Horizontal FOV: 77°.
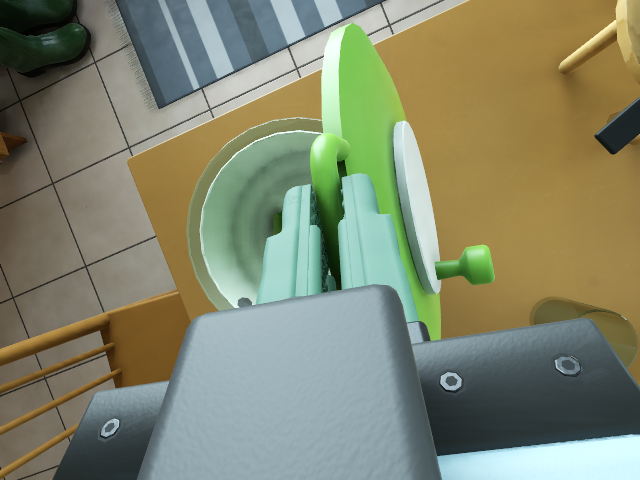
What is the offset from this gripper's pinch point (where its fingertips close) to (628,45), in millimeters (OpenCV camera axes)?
(269, -161, 202)

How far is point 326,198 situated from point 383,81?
146mm

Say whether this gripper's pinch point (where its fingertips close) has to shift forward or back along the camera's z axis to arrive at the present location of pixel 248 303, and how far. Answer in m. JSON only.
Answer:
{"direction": "back", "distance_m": 0.096}

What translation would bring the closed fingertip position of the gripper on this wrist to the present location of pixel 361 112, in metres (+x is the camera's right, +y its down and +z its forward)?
(0.014, -0.050, 0.036)

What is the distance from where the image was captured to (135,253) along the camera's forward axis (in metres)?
1.412

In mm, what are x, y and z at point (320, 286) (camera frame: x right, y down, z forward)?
(0, 12, 108)

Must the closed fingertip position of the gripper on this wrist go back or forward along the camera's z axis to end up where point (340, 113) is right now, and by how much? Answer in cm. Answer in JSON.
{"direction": "forward", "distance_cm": 2.0}

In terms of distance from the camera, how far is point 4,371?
1503mm

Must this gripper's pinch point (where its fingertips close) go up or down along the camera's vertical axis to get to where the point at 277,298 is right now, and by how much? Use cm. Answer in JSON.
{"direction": "down", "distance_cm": 2.7}

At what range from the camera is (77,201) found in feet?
4.698

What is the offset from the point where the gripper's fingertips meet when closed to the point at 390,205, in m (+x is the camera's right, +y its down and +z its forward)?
(0.031, -0.006, 0.050)

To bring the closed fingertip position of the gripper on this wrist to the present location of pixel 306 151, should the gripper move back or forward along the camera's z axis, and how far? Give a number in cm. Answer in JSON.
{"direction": "forward", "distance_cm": 35.4}

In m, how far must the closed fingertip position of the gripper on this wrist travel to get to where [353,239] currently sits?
0.042

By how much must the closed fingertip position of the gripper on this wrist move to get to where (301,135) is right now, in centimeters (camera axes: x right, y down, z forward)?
(-2.6, -10.2, 28.3)

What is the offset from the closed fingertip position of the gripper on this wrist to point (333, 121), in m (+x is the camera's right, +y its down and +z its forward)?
(0.000, -0.041, 0.020)

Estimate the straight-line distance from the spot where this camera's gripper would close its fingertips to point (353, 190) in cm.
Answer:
2.2

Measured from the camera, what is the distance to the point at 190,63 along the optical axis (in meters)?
1.349

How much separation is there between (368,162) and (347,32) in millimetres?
83

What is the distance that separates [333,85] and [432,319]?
172mm

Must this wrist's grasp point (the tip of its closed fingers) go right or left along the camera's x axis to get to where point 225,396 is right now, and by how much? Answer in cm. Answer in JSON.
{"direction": "left", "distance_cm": 1.6}
